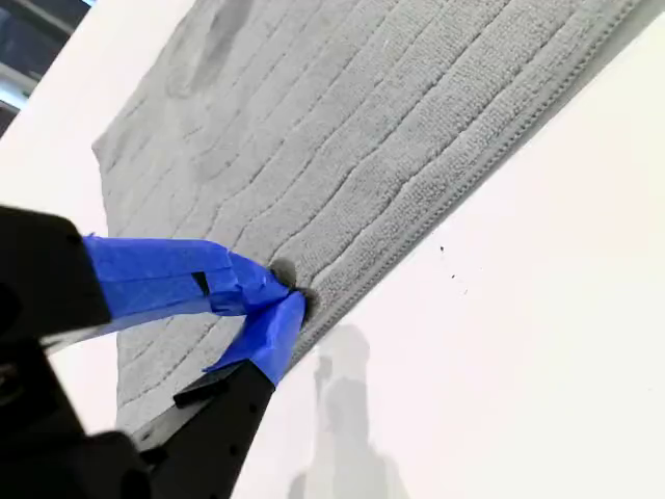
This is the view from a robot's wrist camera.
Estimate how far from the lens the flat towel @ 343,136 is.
189 mm.
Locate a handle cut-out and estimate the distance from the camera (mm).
Not in view.
